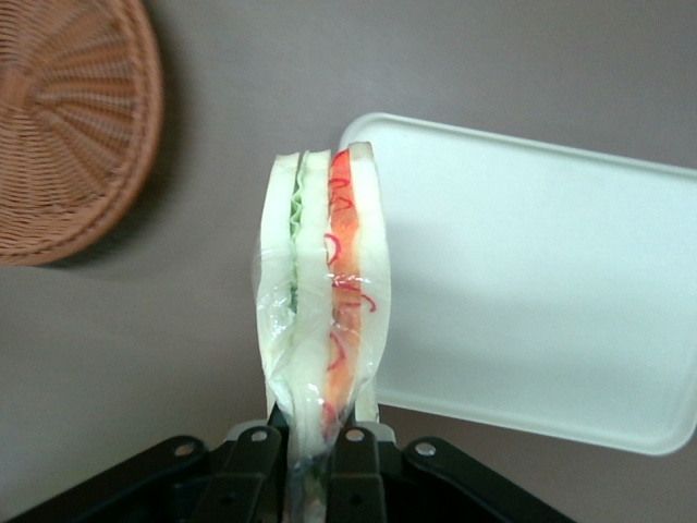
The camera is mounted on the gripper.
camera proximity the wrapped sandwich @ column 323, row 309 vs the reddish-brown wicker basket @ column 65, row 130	the wrapped sandwich
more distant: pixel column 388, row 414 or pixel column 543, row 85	pixel column 388, row 414
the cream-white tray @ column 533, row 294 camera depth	15.3 inches
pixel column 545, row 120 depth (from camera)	14.1 inches
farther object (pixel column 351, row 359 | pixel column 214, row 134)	pixel column 214, row 134
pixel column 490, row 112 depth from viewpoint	14.2 inches
